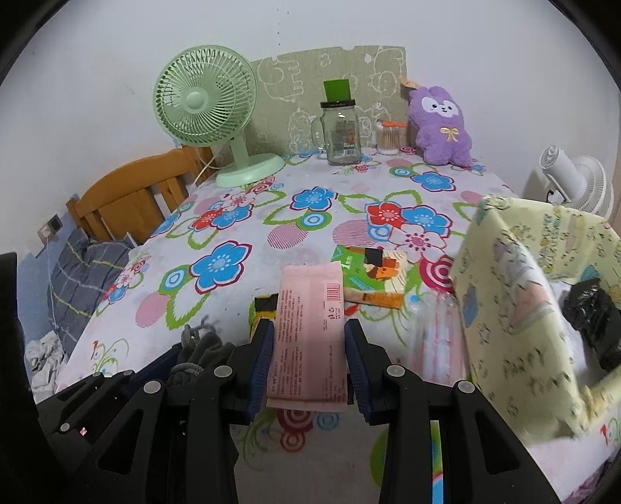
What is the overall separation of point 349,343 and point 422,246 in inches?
7.65

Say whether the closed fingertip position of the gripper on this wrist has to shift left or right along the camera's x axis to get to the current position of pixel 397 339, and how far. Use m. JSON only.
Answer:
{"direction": "right", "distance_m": 0.071}

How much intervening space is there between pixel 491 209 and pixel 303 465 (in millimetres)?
210

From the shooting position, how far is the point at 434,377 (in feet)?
0.482

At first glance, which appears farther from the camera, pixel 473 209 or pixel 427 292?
pixel 473 209

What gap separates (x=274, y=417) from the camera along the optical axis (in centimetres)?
14.7

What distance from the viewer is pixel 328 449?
0.409ft

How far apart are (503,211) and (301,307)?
6.31 inches

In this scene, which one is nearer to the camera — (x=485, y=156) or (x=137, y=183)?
(x=485, y=156)

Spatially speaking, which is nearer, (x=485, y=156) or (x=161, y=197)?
(x=485, y=156)

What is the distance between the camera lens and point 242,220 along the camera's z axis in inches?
14.51

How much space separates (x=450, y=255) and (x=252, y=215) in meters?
0.296

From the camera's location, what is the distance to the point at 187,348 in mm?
150

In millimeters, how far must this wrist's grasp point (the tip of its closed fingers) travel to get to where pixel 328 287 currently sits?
29

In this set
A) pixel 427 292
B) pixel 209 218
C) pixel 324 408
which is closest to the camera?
pixel 324 408

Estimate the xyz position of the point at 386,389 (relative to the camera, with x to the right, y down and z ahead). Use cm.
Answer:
(2.7, 4.3, 7.2)

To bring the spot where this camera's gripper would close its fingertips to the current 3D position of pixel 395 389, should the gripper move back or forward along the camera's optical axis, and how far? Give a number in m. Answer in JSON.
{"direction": "back", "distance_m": 0.060}

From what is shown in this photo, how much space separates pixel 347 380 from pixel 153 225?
96.0 cm

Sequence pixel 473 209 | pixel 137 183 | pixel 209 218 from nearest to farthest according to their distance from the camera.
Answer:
pixel 473 209
pixel 209 218
pixel 137 183

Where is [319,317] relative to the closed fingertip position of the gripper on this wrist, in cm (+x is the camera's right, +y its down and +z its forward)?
(0.5, -0.9, -0.1)

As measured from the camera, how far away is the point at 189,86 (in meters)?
0.299

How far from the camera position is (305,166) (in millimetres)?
506

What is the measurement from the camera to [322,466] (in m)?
0.116

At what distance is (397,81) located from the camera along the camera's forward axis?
1.420 feet

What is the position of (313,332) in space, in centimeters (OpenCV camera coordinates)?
(0.2, 3.5, 12.3)

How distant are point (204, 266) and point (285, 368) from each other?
0.226 metres

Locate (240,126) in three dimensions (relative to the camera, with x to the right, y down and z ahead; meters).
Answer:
(-0.133, -0.271, 0.397)
